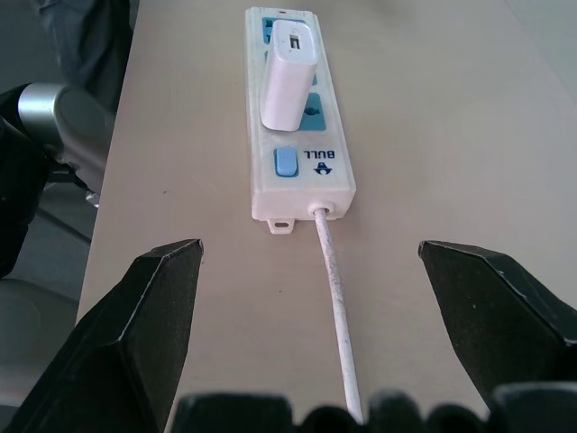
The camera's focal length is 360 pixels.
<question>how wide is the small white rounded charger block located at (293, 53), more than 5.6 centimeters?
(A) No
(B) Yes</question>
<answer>(A)</answer>
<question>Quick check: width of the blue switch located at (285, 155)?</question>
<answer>1.1 centimeters</answer>
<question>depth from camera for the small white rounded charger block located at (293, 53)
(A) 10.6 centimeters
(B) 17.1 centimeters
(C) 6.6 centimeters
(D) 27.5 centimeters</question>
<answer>(B)</answer>
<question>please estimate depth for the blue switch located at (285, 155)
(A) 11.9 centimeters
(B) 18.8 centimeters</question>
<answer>(B)</answer>
